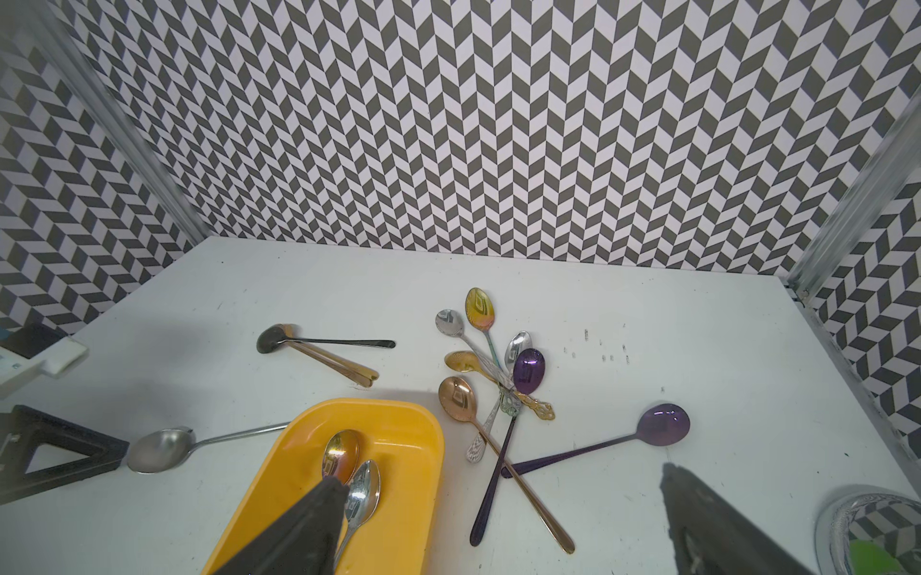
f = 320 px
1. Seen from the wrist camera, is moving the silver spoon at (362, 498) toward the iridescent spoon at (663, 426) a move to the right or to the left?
Right
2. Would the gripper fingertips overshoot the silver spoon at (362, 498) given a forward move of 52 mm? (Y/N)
N
